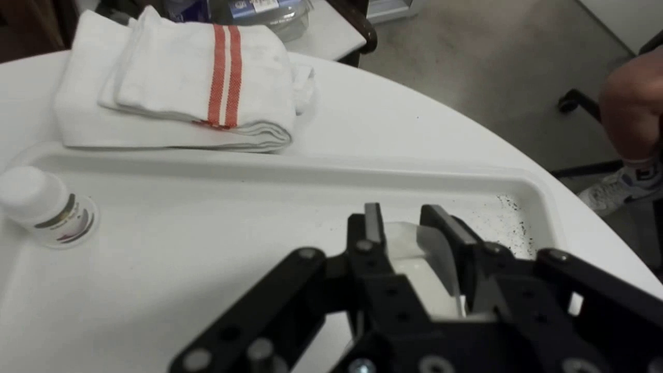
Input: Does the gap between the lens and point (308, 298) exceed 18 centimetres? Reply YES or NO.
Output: NO
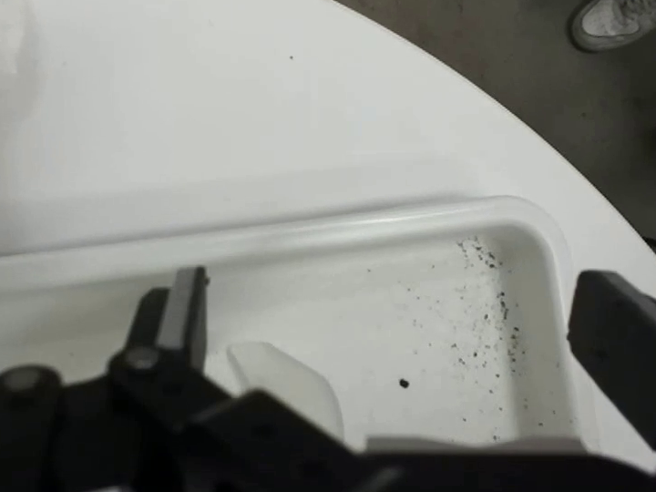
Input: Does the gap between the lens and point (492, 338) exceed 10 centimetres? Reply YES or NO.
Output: YES
